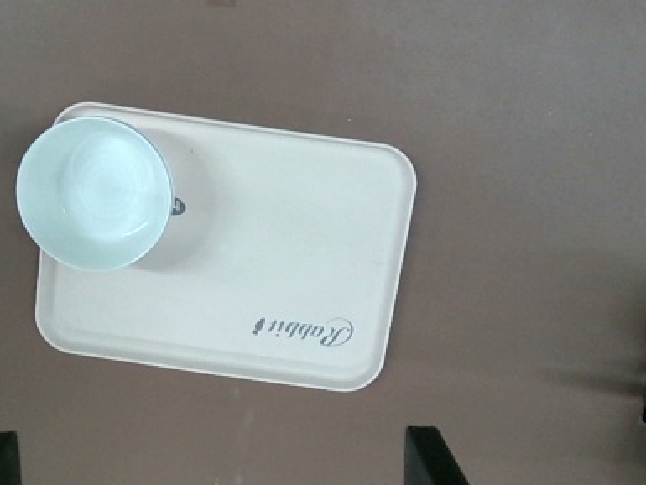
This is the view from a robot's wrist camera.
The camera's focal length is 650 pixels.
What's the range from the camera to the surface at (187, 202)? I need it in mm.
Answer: about 546 mm
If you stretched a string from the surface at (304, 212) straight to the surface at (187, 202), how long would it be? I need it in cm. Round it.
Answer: about 10 cm
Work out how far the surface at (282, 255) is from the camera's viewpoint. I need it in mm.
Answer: about 565 mm
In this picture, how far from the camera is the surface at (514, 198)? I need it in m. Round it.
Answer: about 0.57 m
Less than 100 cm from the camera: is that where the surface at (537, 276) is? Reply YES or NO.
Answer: YES
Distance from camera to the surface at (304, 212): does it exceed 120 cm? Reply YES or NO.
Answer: NO
